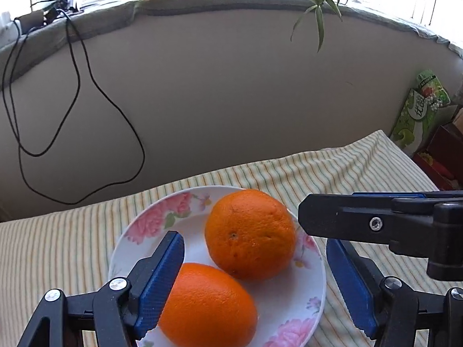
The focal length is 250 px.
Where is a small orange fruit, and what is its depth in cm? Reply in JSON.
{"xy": [250, 231], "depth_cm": 16.7}
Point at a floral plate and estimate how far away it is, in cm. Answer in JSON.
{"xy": [290, 302], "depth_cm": 17.5}
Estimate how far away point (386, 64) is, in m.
0.53
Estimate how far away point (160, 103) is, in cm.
39.0
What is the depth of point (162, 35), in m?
0.31
